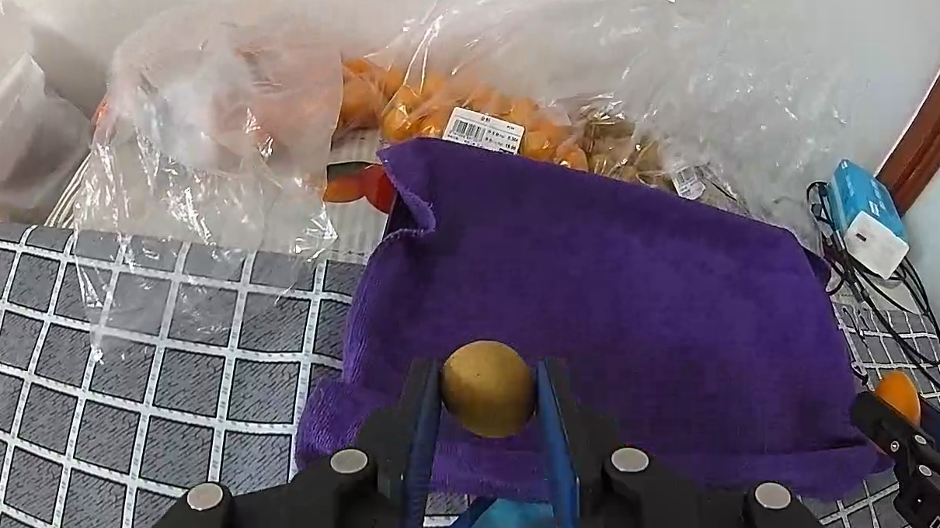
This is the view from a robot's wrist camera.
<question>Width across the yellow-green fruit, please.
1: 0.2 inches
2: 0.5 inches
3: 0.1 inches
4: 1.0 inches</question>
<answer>4: 1.0 inches</answer>
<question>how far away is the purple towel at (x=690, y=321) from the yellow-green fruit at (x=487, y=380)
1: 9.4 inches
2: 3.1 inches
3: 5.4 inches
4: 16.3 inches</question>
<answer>1: 9.4 inches</answer>
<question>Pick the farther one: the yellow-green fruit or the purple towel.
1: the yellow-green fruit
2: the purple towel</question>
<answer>2: the purple towel</answer>
